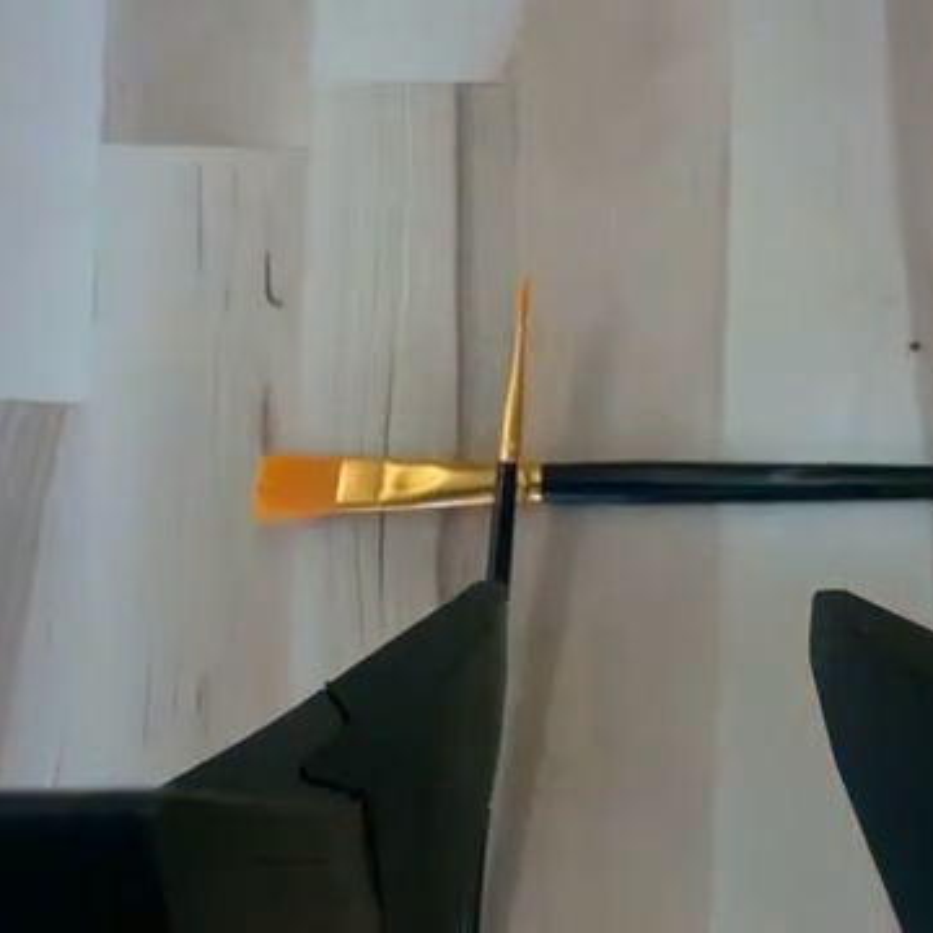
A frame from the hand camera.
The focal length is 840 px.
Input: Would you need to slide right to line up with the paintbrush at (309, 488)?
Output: nope
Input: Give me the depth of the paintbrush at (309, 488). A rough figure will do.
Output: 7 inches
